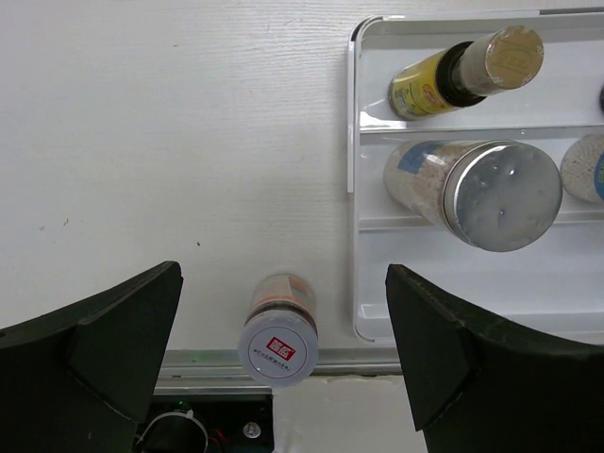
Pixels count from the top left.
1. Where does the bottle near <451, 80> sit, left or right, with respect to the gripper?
Right, judging by the image.
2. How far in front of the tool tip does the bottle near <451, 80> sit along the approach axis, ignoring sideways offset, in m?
Something like 0.114 m.
